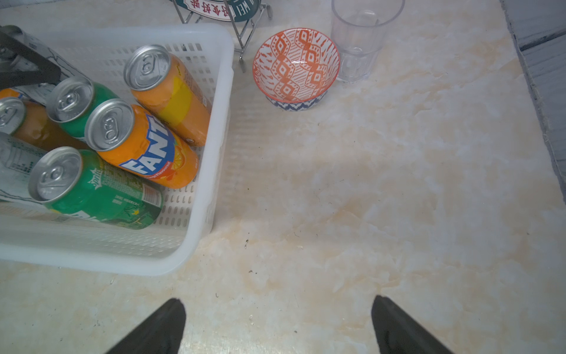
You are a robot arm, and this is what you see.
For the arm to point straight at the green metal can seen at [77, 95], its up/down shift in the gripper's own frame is 7.5 centimeters up.
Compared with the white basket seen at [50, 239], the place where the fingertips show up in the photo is lower.
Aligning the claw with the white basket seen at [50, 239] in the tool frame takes 24.0 centimeters to the left and 5.0 centimeters down.
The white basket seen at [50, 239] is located 26.3 centimeters from the end effector's fingertips.
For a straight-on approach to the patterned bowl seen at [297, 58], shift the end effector 2.5 centimeters to the right and 11.5 centimeters up.
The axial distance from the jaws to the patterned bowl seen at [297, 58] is 29.0 centimeters.
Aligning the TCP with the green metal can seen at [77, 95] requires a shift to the left.
